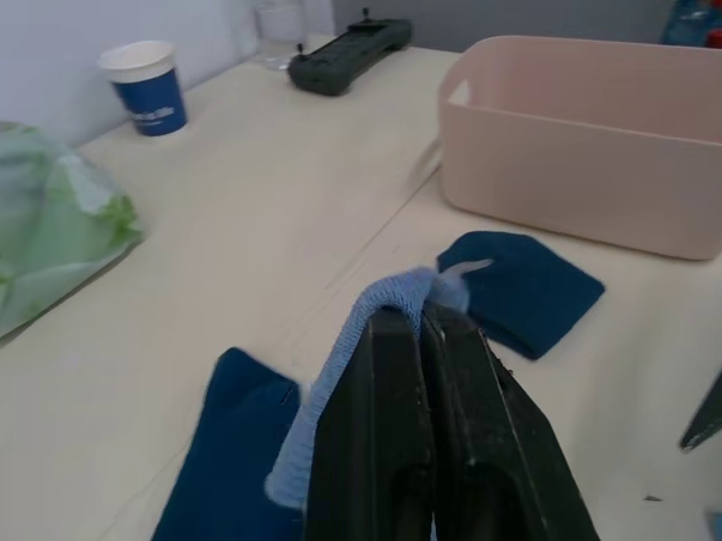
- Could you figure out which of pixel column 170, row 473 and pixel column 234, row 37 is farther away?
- pixel column 234, row 37
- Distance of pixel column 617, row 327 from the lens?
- 30.6cm
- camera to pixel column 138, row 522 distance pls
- 24.6cm
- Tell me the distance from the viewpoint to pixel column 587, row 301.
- 31.0cm
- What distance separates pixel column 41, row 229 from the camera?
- 36.5cm
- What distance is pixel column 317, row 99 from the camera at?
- 63.5cm
